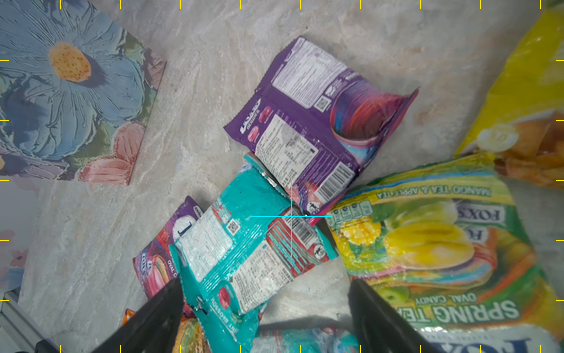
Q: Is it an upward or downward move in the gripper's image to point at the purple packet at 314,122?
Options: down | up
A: up
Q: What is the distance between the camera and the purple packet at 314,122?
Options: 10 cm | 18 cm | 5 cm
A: 18 cm
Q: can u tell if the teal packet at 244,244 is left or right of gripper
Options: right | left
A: left
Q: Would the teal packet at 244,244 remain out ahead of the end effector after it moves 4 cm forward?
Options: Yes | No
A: Yes
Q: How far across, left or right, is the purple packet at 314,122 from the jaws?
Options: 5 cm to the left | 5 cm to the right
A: 5 cm to the right
